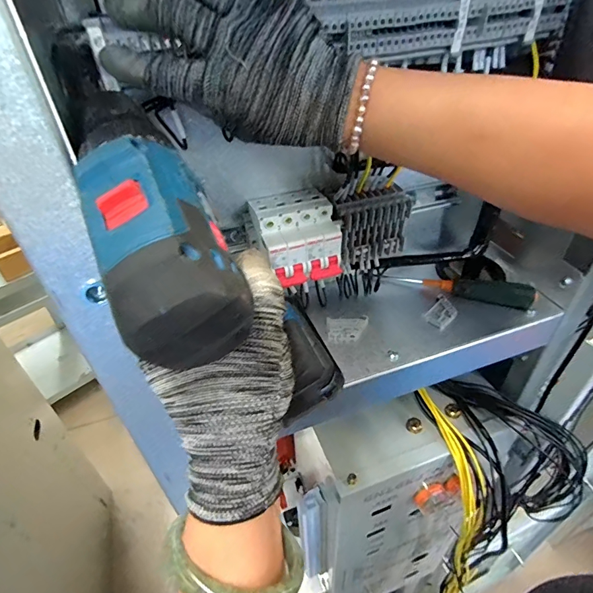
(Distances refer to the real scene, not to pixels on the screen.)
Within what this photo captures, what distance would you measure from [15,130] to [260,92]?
0.13m

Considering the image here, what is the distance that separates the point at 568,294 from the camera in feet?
1.46

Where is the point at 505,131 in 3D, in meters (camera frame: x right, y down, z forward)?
(0.120, -0.095, 0.227)

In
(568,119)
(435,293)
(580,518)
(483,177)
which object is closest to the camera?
(568,119)

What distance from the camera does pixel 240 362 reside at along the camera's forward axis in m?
0.17

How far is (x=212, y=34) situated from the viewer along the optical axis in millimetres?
223

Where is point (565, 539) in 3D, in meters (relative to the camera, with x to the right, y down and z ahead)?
(1.156, 1.043, 1.701)

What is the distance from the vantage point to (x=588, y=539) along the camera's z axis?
170.9 cm

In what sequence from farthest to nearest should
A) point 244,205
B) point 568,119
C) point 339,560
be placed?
point 339,560
point 244,205
point 568,119

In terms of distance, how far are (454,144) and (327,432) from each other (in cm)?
37.1

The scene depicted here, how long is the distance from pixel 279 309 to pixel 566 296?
1.339ft

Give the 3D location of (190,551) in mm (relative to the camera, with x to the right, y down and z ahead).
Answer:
(-50, 121, 188)

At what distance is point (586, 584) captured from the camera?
23.4cm

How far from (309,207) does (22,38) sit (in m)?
0.25

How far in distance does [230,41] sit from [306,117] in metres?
0.06

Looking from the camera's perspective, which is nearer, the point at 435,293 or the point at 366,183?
the point at 366,183

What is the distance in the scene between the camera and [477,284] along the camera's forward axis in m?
0.46

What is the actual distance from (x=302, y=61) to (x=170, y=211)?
16.2 cm

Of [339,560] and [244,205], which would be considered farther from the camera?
[339,560]

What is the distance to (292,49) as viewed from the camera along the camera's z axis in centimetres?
23.8

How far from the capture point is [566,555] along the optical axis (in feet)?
5.52

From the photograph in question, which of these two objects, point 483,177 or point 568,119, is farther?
point 483,177

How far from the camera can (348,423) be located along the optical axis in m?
0.52
